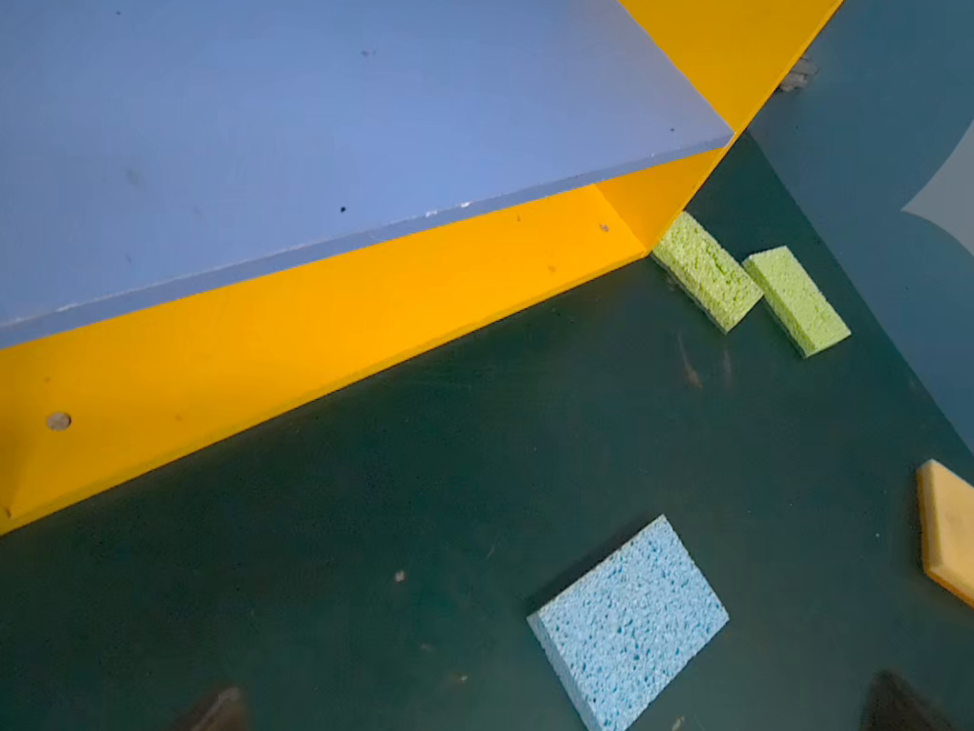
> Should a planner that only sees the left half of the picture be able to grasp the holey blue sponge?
no
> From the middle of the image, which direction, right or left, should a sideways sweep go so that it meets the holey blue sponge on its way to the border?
right
